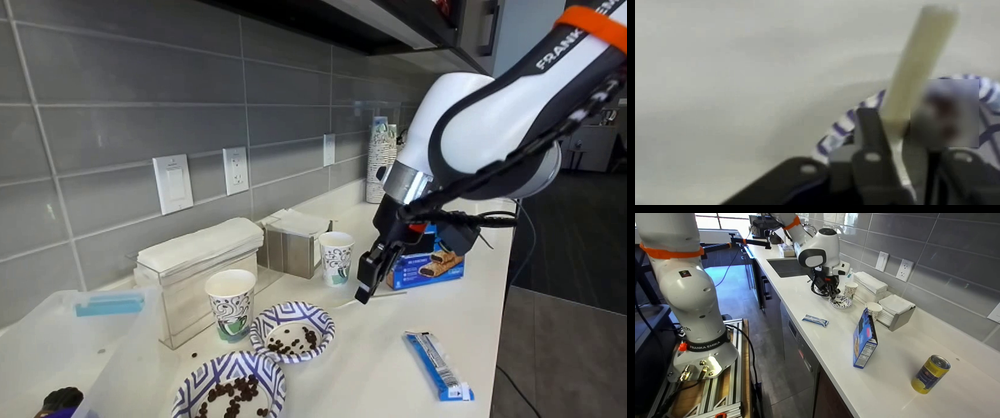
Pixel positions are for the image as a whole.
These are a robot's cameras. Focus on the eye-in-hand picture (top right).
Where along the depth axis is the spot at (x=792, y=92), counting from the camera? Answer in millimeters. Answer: 289 mm.
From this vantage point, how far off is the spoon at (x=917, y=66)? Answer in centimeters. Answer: 13.7 cm.
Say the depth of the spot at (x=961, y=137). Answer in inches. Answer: 12.2 in.
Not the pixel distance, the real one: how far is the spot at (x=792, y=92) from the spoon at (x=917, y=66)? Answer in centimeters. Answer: 15.9 cm.
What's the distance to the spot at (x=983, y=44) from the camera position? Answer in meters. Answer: 0.290 m.
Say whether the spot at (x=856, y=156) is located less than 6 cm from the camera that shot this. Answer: No.
